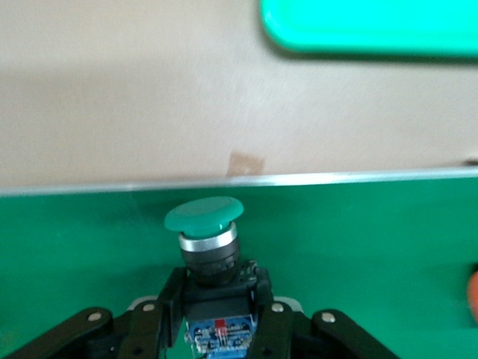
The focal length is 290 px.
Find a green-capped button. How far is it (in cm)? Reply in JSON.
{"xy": [205, 217], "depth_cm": 13.6}
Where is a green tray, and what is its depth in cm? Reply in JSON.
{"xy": [423, 28], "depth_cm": 22.9}
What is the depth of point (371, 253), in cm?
18.3
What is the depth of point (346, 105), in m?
0.24
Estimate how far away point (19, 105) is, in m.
0.24
